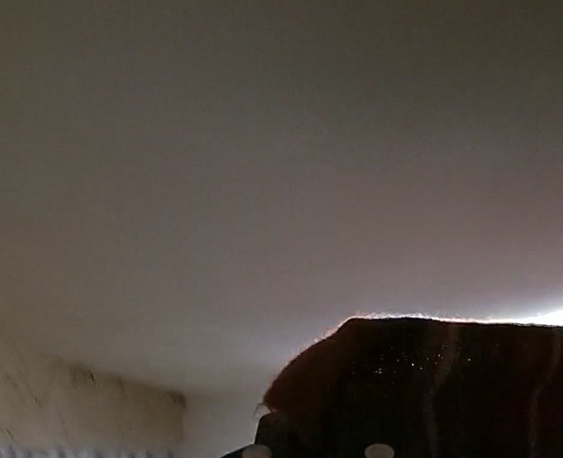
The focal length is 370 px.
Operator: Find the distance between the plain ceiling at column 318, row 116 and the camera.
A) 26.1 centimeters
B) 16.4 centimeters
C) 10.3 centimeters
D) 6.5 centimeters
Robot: B) 16.4 centimeters
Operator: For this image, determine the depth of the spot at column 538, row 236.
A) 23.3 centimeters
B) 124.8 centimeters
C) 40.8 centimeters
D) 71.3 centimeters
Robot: A) 23.3 centimeters
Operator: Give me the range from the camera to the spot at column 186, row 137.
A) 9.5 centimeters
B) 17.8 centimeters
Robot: B) 17.8 centimeters
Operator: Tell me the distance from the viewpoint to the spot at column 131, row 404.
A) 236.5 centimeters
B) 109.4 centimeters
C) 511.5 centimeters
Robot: B) 109.4 centimeters
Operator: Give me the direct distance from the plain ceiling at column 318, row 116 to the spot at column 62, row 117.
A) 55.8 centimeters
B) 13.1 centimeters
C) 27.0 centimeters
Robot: B) 13.1 centimeters
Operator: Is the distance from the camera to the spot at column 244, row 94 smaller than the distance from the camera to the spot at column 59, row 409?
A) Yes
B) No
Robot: A) Yes
